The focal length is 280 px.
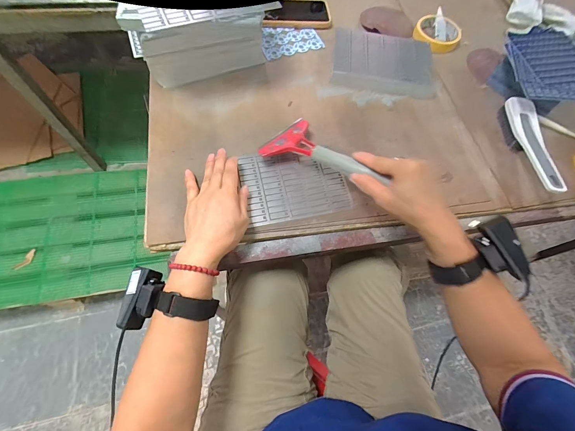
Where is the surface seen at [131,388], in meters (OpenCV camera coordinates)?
(-0.158, 0.175, 0.288)

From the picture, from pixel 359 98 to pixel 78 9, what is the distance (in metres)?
0.65

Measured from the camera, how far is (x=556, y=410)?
0.841 ft

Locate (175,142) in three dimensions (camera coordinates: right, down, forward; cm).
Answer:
(-17.4, -11.4, 44.4)

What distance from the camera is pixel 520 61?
1.673ft

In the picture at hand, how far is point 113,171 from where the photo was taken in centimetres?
114.5

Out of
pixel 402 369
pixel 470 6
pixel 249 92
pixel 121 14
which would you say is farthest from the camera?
pixel 470 6

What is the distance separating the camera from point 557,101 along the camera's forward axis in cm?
50.1

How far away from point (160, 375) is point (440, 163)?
1.613ft

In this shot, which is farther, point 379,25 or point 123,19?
point 379,25

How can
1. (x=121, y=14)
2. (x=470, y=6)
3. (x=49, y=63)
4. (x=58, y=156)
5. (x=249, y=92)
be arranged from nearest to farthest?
(x=121, y=14) → (x=249, y=92) → (x=470, y=6) → (x=58, y=156) → (x=49, y=63)

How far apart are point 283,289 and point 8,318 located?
3.804ft

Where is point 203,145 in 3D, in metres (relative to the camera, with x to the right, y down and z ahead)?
(-0.132, -0.111, 0.449)

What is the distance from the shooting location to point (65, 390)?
0.93 m

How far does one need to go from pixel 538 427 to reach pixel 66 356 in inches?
48.90

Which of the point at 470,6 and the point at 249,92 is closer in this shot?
the point at 249,92

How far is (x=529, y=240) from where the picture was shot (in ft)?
4.33

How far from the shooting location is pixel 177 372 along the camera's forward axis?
11.70 inches

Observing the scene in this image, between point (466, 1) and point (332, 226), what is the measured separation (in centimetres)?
66.3

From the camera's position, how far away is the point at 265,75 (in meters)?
0.53

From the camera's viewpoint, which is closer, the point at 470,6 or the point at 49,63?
the point at 470,6

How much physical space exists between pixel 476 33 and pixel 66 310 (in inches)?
57.81

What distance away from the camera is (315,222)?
412 millimetres
